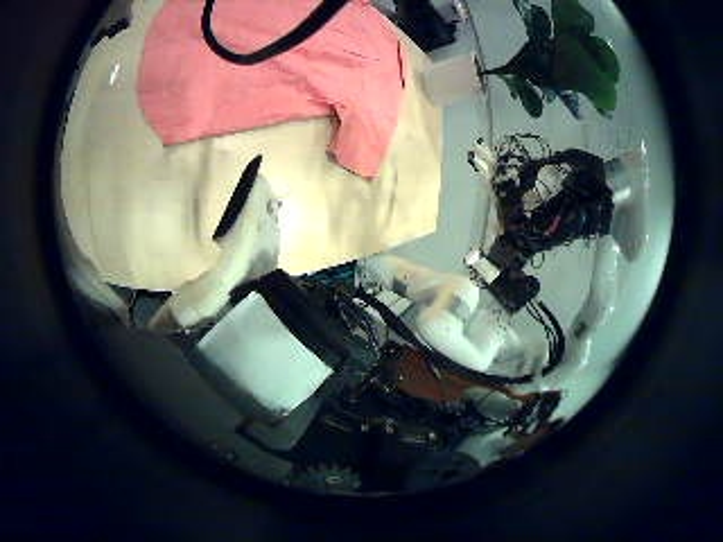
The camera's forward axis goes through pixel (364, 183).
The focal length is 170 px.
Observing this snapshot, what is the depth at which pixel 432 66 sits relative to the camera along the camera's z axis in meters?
0.55

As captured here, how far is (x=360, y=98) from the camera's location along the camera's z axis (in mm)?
388

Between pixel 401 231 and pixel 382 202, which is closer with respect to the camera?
pixel 382 202

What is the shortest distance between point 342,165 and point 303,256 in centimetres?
20.5

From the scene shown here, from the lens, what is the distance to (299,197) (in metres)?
0.31

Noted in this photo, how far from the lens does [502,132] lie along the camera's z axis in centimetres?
84.0

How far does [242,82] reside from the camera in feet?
0.69

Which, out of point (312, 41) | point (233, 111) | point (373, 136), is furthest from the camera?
point (373, 136)

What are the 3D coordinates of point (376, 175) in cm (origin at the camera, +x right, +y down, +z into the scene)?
(3.0, -2.0, 43.2)

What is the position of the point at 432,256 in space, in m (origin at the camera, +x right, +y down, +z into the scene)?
(0.499, 0.536, 1.139)

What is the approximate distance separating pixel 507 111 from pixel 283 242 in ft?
4.21

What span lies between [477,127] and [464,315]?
3.497 ft

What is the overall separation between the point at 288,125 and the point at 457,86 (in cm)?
55.9

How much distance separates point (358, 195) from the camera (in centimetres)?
40.3

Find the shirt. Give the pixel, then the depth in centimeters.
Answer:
(272, 80), 24.2 centimeters

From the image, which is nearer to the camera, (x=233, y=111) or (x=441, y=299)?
(x=233, y=111)

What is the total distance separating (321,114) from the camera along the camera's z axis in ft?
1.02

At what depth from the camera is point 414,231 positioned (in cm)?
59.2
